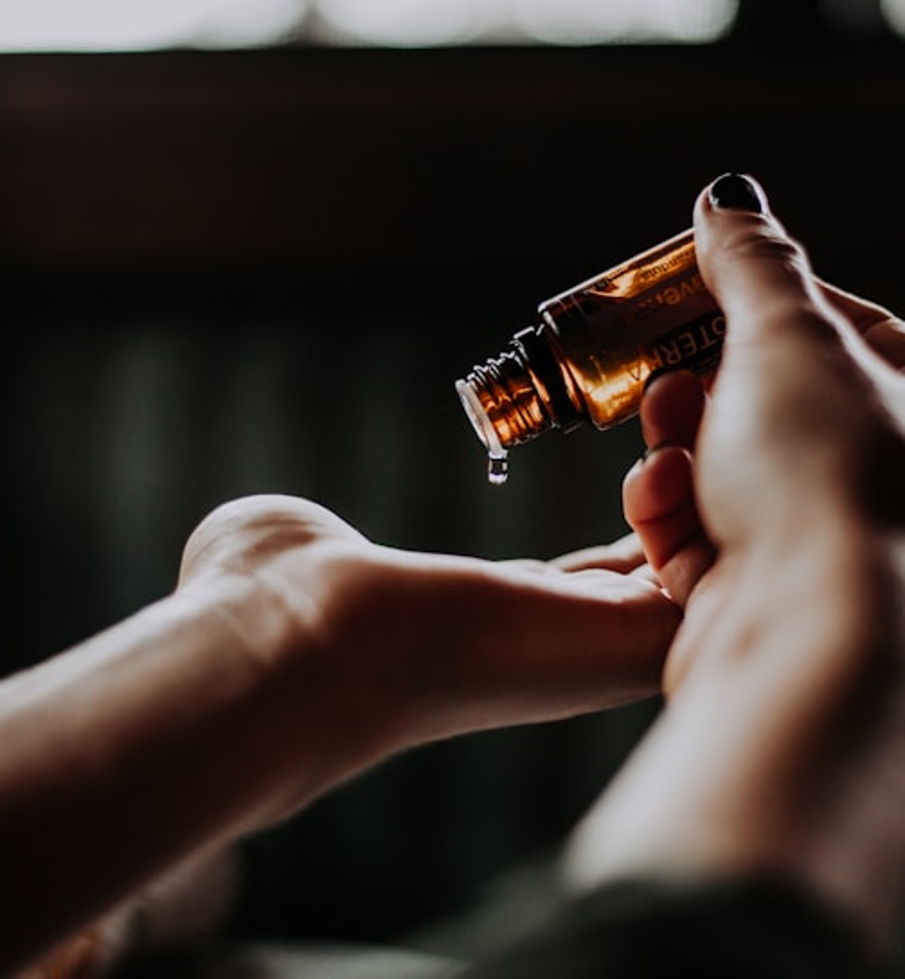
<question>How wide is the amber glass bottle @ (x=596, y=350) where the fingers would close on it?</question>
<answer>2.5 cm</answer>
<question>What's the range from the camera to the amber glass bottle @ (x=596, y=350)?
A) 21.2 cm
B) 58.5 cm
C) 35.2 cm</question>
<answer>C) 35.2 cm</answer>
